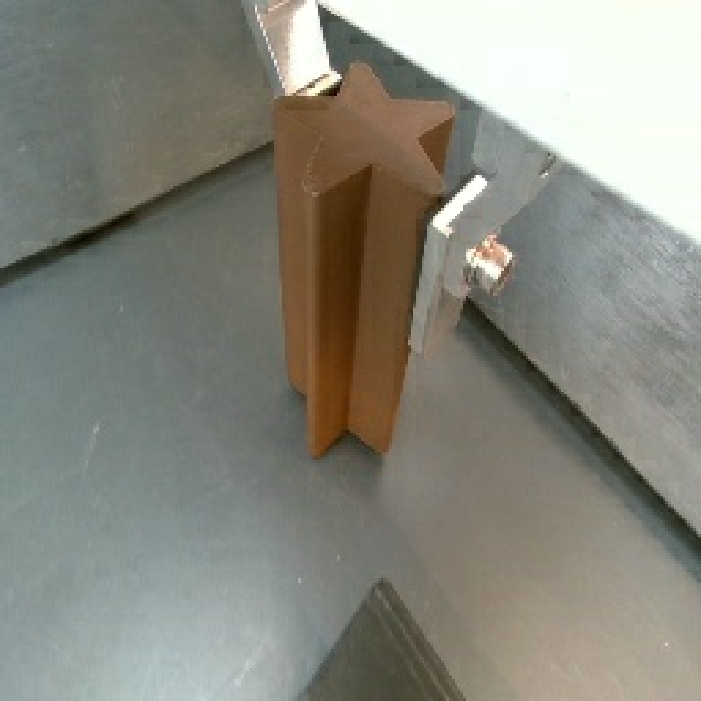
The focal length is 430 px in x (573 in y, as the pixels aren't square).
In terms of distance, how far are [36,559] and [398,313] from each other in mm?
150

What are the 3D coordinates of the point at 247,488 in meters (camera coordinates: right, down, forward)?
(-0.039, 0.042, 0.179)

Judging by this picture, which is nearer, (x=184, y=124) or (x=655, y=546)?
(x=655, y=546)

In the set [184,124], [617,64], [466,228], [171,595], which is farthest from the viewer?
[184,124]

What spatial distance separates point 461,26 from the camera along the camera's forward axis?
0.243ft

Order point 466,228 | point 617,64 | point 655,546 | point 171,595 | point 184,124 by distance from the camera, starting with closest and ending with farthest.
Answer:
point 617,64 < point 466,228 < point 171,595 < point 655,546 < point 184,124

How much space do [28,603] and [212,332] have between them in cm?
10.9

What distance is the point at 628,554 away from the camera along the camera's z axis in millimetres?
179

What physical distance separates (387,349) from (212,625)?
97mm

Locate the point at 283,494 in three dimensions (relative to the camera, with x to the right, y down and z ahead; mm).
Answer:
(-25, 44, 179)

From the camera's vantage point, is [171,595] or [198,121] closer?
[171,595]

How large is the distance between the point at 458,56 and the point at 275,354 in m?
0.153

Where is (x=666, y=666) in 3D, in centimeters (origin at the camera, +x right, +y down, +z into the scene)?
(12.2, 8.8, 16.0)

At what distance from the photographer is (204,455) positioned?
0.184m

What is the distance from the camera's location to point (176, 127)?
0.252m

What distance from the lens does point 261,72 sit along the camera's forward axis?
276 mm

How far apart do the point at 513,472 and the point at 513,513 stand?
1.5cm

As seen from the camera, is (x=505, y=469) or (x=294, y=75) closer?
(x=294, y=75)

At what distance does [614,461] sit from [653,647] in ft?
0.197

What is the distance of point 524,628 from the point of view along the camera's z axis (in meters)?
0.162

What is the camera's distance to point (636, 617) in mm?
167

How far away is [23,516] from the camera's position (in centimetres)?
16.6

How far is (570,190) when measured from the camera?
207 millimetres
